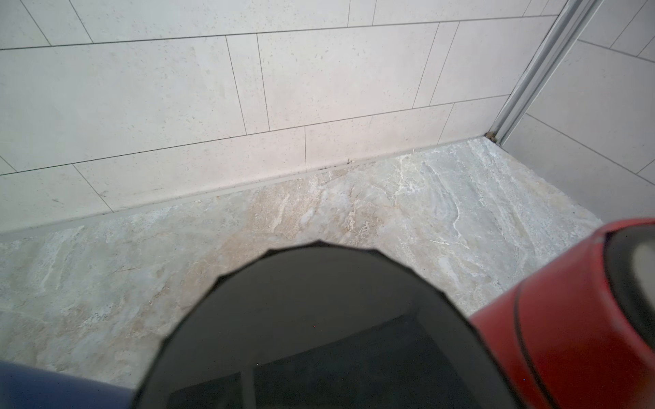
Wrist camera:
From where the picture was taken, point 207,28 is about 25.8 centimetres away.
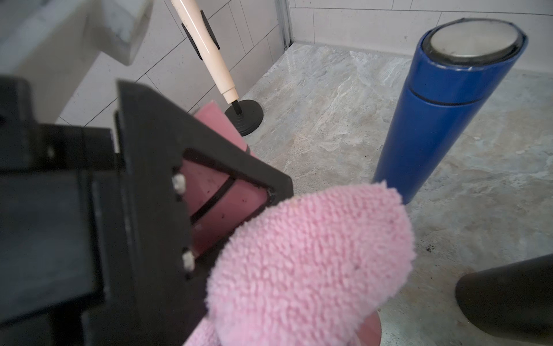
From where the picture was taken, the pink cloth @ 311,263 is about 5.3 centimetres away.
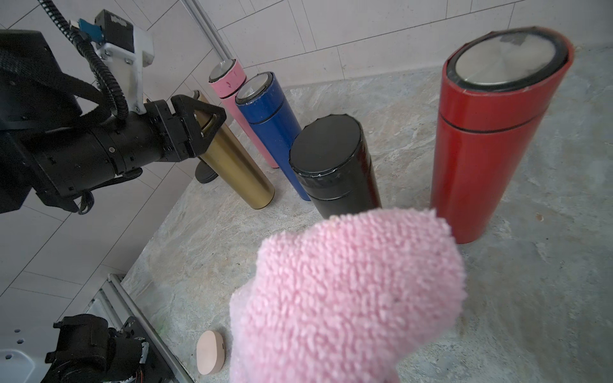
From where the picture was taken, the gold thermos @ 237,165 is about 37.7 centimetres away.
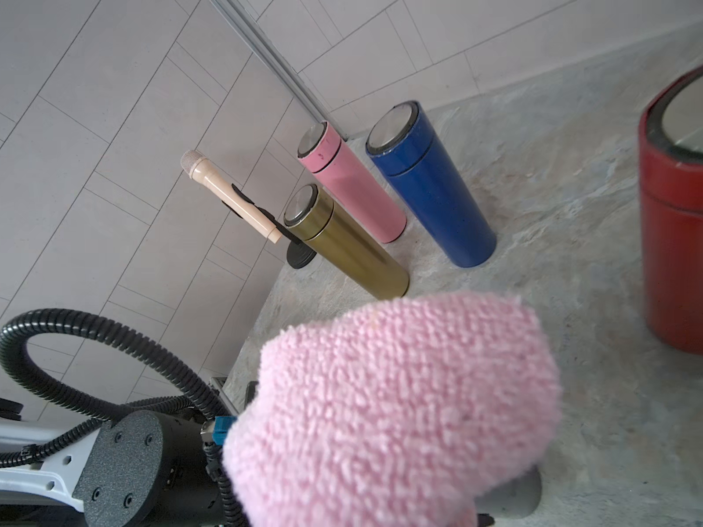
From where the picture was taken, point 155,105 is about 62.3 centimetres away.
